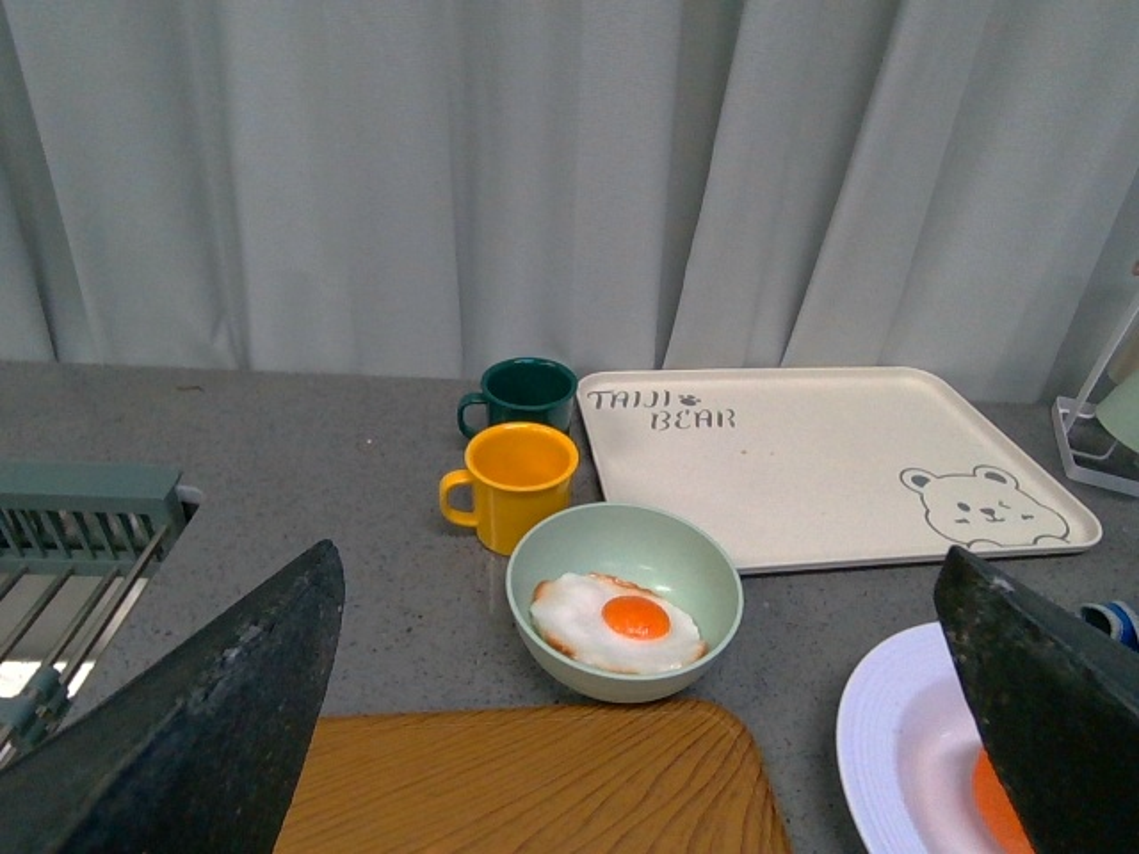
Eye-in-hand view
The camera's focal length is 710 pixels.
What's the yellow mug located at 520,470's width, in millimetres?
76 millimetres.

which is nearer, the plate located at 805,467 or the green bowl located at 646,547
The green bowl.

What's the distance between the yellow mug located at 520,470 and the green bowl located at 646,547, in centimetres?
11.1 centimetres.

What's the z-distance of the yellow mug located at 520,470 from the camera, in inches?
20.2 inches.

